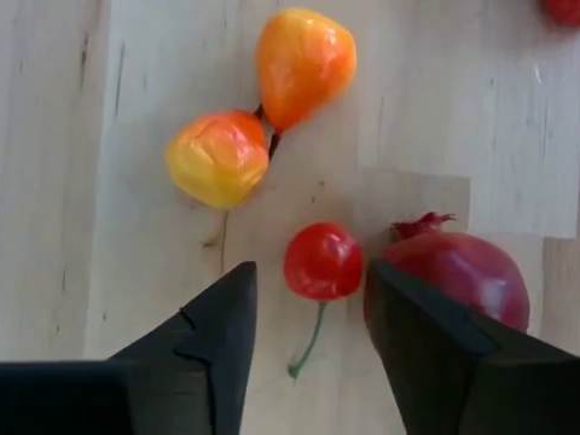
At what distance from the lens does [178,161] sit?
0.110 m

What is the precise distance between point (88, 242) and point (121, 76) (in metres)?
0.057

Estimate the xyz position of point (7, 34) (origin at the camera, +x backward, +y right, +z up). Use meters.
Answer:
(-0.129, -0.094, 0.061)

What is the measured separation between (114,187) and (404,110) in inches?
4.14

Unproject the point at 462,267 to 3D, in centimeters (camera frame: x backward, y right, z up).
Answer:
(-10.6, 4.6, -1.3)

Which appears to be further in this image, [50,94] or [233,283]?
[50,94]

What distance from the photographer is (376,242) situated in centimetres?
14.1

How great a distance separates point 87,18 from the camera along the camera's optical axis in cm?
13.1

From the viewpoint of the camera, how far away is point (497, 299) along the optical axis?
105mm

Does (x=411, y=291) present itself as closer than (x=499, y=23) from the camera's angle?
Yes

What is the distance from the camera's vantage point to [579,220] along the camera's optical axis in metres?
0.149

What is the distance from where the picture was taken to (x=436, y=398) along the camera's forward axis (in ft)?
0.227

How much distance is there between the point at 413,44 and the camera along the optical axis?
14.3cm

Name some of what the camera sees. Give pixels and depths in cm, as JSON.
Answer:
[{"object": "red cherry", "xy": [323, 261], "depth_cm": 12.0}, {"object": "dark red round fruit", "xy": [457, 277], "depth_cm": 10.5}]

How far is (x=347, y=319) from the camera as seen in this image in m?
0.141

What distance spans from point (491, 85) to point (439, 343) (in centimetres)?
11.6

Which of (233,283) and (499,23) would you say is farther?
(499,23)

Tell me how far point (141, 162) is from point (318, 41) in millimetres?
70
